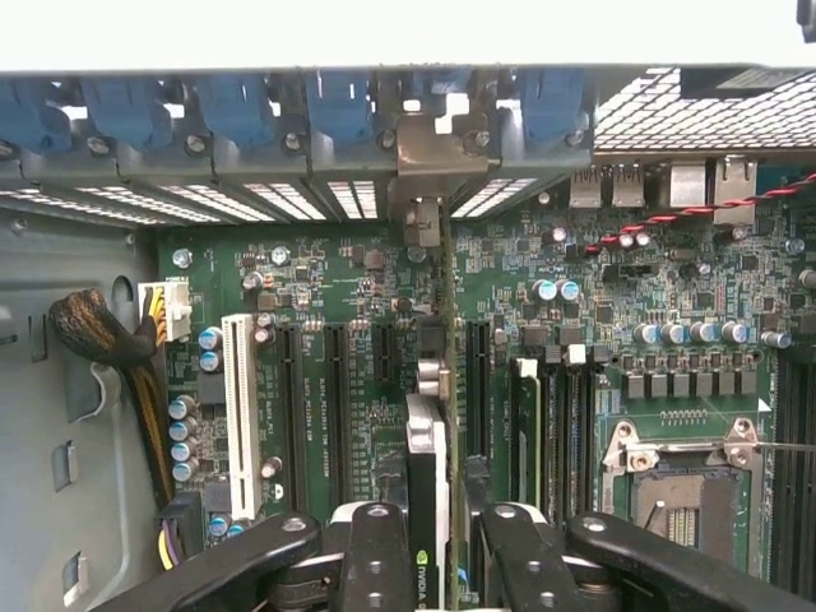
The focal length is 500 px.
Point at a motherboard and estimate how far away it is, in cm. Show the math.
Location: (616, 369)
Edges: (165, 361), (778, 388)
Size in pixels = sqrt((778 - 165)^2 + (388 - 361)^2) = 614 px
True size ≈ 27.8 cm
Depth = focal length * true size / size in pixels = 500 * 27.8 / 614 = 22.6 cm
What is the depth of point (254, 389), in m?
0.217
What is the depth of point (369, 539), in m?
0.093
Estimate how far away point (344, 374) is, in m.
0.219
